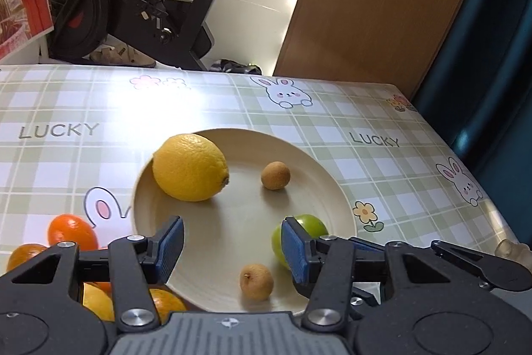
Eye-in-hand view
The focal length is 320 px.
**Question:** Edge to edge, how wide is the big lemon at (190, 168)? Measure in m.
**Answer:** 0.058 m.

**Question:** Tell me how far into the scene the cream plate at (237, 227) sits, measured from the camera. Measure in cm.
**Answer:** 26.4 cm.

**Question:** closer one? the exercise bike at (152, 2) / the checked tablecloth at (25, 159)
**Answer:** The checked tablecloth.

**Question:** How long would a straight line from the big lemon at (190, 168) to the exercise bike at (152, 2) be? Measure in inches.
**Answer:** 26.4 in.

